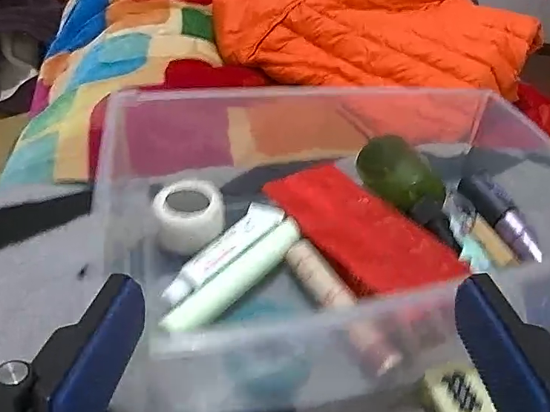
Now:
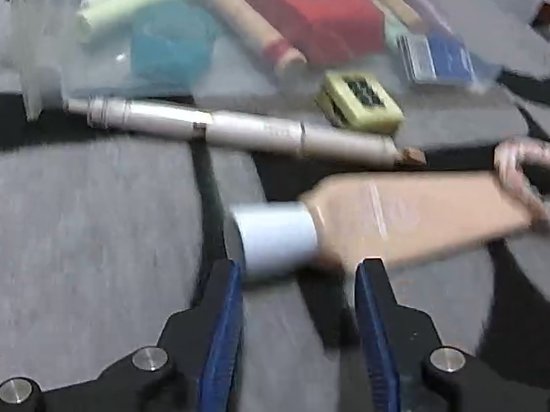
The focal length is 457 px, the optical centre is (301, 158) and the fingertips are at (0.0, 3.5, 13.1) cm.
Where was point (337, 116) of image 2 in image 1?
out of view
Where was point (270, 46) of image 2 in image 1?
[367, 350]
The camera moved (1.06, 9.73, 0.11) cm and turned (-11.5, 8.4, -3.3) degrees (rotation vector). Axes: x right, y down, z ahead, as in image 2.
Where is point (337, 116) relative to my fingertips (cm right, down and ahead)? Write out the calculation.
Same point in image 1: out of view, so can't triangulate
Estimated depth ≈ 19.6 cm
Right of the camera = (x - centre x) · depth / focal length = (337 - 301) · 19.6 / 457 = 1.5 cm
Down from the camera = (y - centre y) · depth / focal length = (116 - 158) · 19.6 / 457 = -1.8 cm
From the fingertips = (right, down, depth) - fingertips = (1.5, -1.8, 19.6) - (0.0, 3.5, 13.1) = (1.5, -5.3, 6.5) cm
If I closed now, would that point be between the fingertips? no
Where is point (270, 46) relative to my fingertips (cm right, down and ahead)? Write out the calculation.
Same point in image 1: (367, 350)
Lens distortion: too large to triangulate
Estimated depth ≈ 18.5 cm
Right of the camera ≈ -1.3 cm
Down from the camera ≈ -4.7 cm
From the fingertips = (right, down, depth) - fingertips = (-1.3, -4.7, 18.5) - (0.0, 3.5, 13.1) = (-1.3, -8.2, 5.4) cm
If I closed now, would that point be between the fingertips? no
